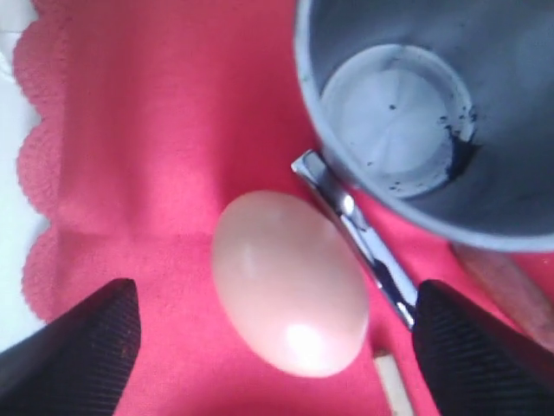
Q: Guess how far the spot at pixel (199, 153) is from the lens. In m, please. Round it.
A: Roughly 0.15 m.
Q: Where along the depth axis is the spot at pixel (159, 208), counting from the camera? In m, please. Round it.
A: Roughly 0.15 m.
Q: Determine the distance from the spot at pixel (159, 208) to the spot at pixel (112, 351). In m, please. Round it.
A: Roughly 0.06 m.
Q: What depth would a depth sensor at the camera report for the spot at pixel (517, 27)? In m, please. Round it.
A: Roughly 0.13 m.
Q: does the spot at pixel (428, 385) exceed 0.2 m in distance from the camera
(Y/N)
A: N.
